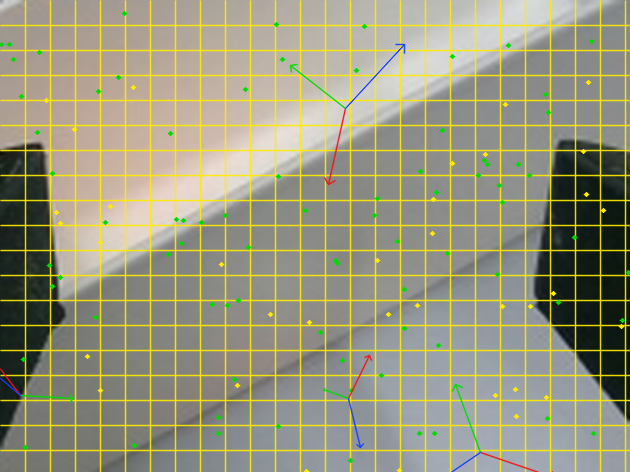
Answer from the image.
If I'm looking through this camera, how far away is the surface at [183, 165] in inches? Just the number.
10.4

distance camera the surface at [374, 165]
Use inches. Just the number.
6.4

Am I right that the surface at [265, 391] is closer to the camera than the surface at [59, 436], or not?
no

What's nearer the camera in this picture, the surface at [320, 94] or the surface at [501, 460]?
surface at [501, 460]

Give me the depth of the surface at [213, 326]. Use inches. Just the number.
7.1

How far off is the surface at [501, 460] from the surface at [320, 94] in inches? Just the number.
5.4

